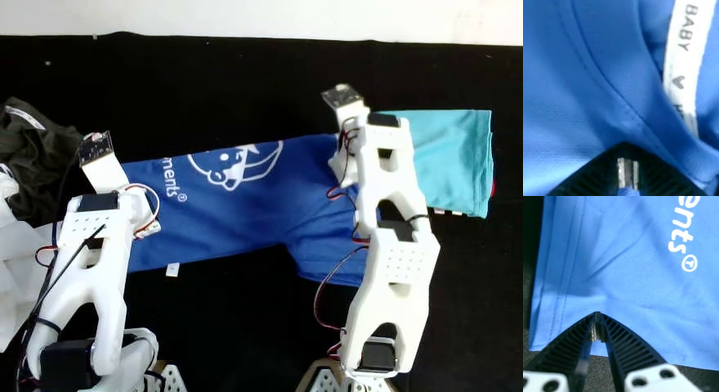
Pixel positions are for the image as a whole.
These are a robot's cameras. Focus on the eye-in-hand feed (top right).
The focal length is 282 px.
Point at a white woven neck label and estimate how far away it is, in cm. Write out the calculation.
Location: (690, 42)
Edges: (665, 49), (703, 54)
Apparent size = sqrt((703 - 665)^2 + (54 - 49)^2) = 38 px
Physical size: about 1.5 cm
Depth = focal length * physical size / apparent size = 282 * 1.5 / 38 = 11.1 cm
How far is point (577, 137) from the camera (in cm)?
12.9
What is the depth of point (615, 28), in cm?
11.2
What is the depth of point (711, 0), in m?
0.106
